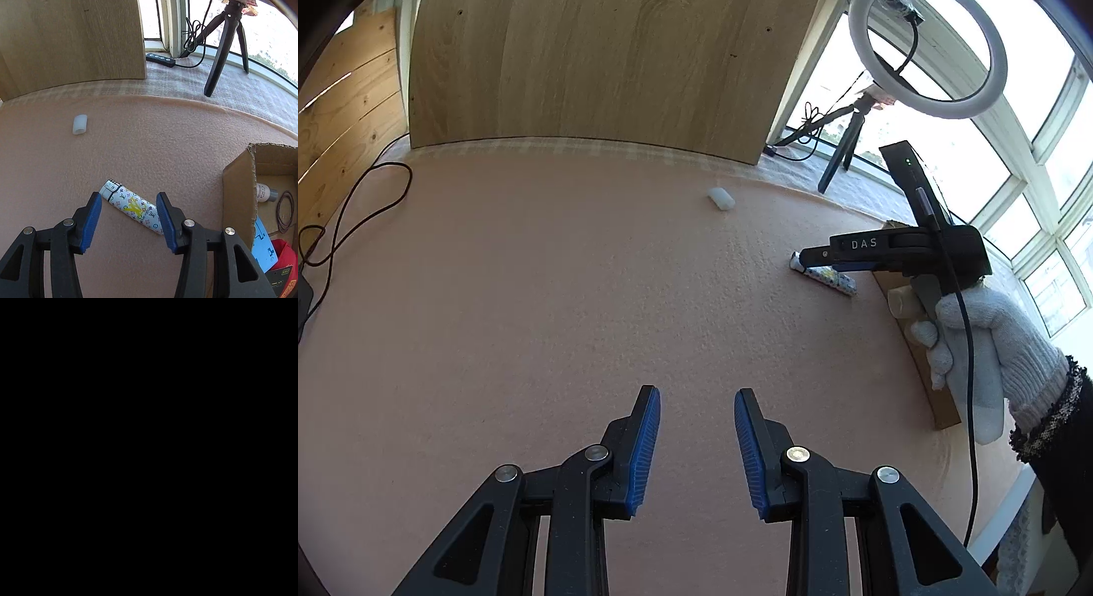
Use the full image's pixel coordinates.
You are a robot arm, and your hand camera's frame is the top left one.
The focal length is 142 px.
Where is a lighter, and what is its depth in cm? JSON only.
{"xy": [132, 208], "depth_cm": 13.7}
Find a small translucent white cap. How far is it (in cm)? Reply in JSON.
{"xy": [79, 125], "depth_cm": 19.5}
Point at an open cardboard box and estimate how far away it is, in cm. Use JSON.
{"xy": [238, 183], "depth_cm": 9.7}
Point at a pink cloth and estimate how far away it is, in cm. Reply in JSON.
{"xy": [127, 142], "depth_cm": 18.0}
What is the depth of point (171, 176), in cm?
15.3
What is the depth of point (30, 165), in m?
0.198
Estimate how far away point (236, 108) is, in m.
0.174
